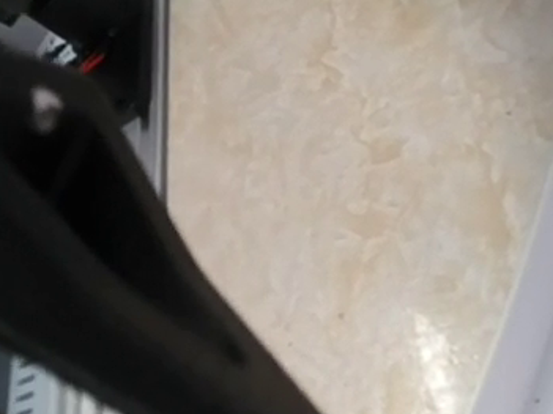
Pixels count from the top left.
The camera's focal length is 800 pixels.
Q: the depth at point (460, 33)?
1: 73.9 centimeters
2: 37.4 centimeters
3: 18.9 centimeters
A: 2
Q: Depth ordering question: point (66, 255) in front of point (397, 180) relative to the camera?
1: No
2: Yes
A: 2
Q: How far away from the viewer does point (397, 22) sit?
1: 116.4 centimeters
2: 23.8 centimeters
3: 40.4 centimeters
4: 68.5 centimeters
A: 3
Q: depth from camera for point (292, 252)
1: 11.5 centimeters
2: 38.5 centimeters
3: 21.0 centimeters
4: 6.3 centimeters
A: 2
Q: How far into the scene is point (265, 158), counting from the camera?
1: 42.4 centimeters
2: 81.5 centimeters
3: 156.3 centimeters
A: 1
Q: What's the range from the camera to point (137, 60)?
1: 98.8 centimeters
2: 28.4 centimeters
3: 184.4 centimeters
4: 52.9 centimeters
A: 4
